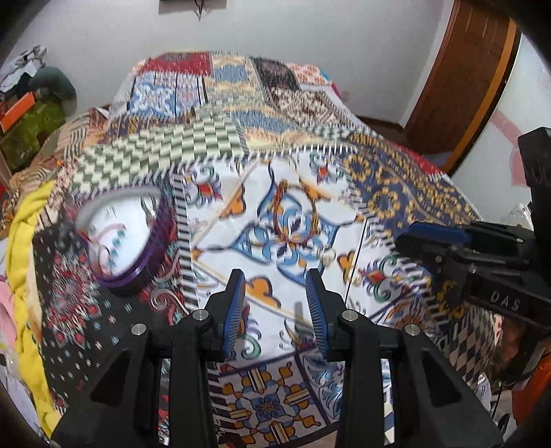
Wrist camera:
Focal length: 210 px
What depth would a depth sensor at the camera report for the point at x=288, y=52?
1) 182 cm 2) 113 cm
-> 2)
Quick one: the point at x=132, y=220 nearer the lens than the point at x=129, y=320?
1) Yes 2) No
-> 2)
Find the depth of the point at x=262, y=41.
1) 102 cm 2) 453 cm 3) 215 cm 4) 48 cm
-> 1)
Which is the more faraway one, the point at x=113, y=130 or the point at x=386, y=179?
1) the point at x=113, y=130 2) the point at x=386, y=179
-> 1)
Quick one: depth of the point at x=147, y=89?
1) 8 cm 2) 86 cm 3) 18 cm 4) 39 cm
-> 4)
